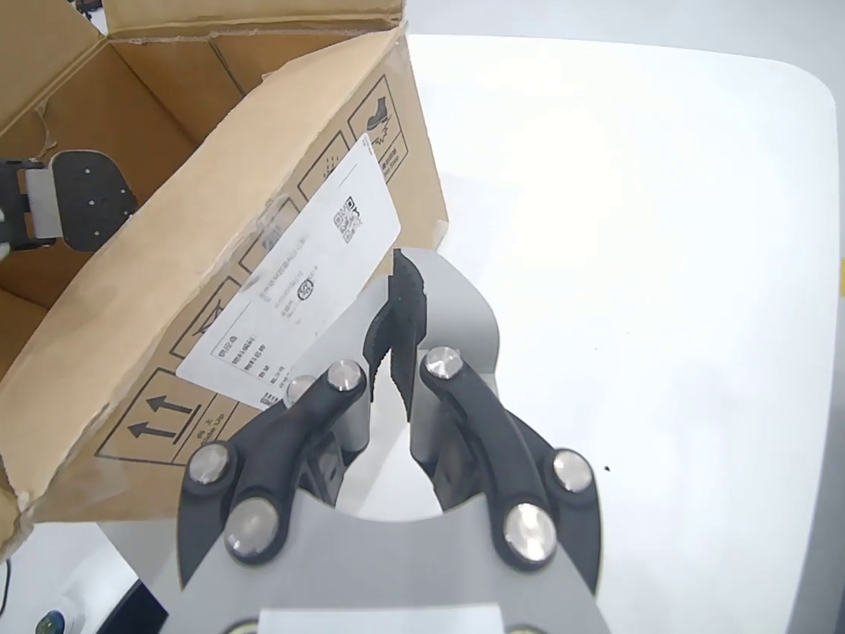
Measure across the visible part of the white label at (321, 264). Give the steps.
True size ≈ 12.8 cm
Opposite edges: (220, 393), (385, 183)
Size in the image = sqrt((385 - 220)^2 + (393 - 183)^2) = 267 px
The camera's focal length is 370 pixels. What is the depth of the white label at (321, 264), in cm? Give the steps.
Distance from the camera = focal length * true size / size in the image = 370 * 12.8 / 267 = 17.7 cm
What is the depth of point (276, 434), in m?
0.07
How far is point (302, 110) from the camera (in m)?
0.16
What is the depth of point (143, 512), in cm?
14.3
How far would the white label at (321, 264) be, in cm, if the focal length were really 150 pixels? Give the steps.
Distance from the camera = focal length * true size / size in the image = 150 * 12.8 / 267 = 7.2 cm
